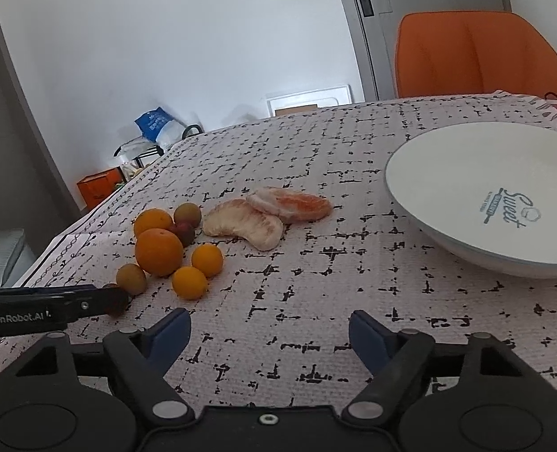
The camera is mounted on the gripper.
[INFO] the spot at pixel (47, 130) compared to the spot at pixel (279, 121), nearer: The spot at pixel (279, 121).
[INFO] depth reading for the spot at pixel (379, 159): 334 mm.
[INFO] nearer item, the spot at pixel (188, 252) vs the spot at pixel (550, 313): The spot at pixel (550, 313).
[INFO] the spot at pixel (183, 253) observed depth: 285 mm.
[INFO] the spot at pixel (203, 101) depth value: 1884 mm.
